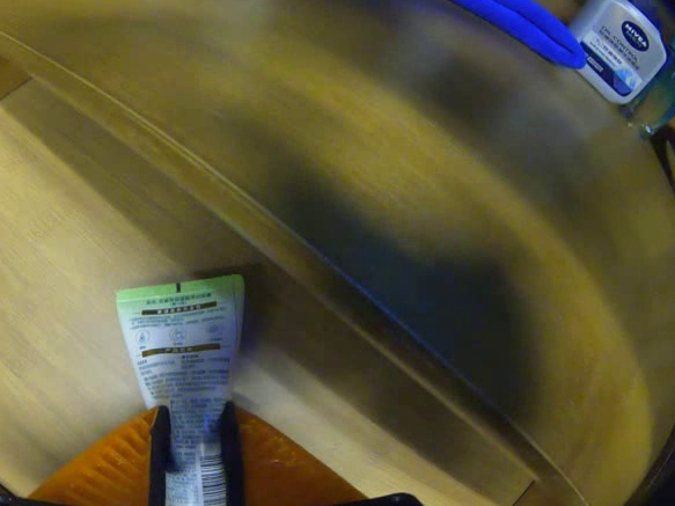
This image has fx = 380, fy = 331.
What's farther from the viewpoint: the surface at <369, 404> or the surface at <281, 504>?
The surface at <369, 404>
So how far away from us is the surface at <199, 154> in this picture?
~0.06 m
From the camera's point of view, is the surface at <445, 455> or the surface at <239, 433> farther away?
The surface at <445, 455>
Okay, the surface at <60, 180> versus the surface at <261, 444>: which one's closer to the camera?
The surface at <261, 444>
